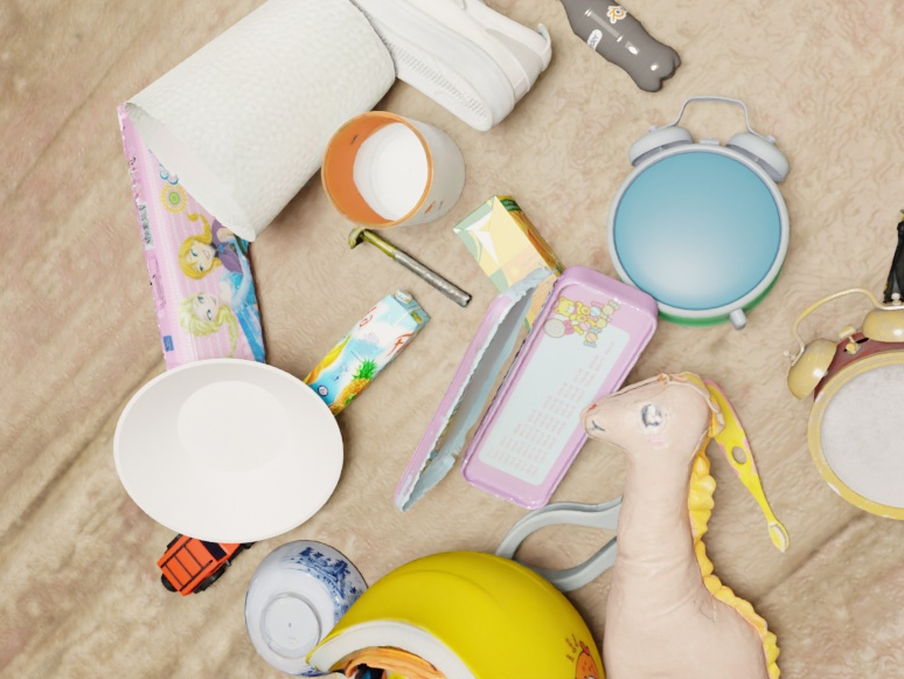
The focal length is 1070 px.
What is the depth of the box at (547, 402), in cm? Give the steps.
Edges: (620, 281), (500, 499)
Real span ≈ 17.4 cm
Span in pixels = √((620 - 500)² + (499 - 281)²) = 249 px
Distance from the camera = focal length × real span / span in pixels = 1070 × 17.4 / 249 = 74.8 cm
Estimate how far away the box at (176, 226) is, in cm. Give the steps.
Edges: (124, 104), (175, 366)
Real span ≈ 21.8 cm
Span in pixels = √((175 - 124)² + (366 - 104)²) = 267 px
Distance from the camera = focal length × real span / span in pixels = 1070 × 21.8 / 267 = 87.4 cm
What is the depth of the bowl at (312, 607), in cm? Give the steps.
Edges: (329, 545), (268, 663)
Real span ≈ 10.8 cm
Span in pixels = √((329 - 268)² + (663 - 545)²) = 133 px
Distance from the camera = focal length × real span / span in pixels = 1070 × 10.8 / 133 = 86.9 cm
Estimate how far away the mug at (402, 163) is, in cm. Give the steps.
Edges: (320, 170), (465, 170)
Real span ≈ 10.7 cm
Span in pixels = 465 - 320 = 145 px
Distance from the camera = focal length × real span / span in pixels = 1070 × 10.7 / 145 = 79.0 cm
